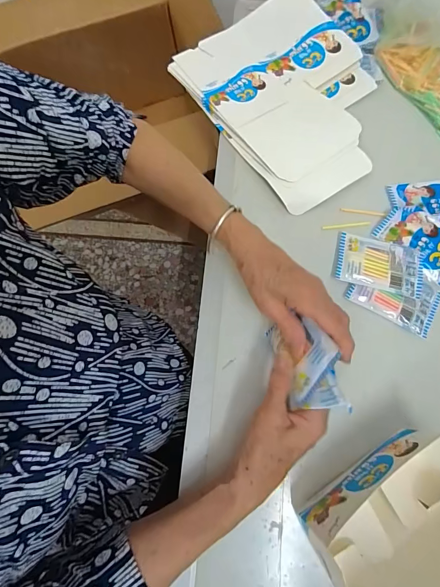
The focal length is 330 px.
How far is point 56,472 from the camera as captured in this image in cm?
26.6

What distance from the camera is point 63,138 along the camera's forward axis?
0.879 feet

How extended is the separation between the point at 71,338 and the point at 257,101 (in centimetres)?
40.3

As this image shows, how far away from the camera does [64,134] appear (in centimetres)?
26.8

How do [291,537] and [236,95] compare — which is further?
[236,95]

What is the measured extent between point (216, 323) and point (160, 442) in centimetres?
16.5

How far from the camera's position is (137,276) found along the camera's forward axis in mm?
1098

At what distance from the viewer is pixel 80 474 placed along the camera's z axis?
30.5 centimetres

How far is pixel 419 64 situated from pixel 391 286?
0.357 metres

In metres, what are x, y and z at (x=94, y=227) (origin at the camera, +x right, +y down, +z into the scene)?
(-0.426, -0.227, 1.139)

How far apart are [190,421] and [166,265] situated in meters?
0.793

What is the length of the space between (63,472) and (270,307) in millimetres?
219

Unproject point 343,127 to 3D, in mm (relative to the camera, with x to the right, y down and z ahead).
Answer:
(174, -234, 450)

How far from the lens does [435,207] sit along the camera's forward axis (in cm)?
41.9

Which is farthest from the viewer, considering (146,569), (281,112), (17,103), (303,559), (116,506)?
(281,112)

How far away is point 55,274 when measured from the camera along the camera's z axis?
26.5cm

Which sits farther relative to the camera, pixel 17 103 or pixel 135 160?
pixel 135 160

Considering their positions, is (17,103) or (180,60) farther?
(180,60)

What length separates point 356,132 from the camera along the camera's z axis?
44.9 centimetres

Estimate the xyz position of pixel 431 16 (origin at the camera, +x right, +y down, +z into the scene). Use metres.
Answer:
(0.294, -0.385, 0.432)

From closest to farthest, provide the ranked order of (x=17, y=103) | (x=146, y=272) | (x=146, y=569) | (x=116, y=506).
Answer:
(x=17, y=103)
(x=146, y=569)
(x=116, y=506)
(x=146, y=272)

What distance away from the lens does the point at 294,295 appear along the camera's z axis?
29.7 cm

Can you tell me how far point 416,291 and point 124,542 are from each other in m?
0.394
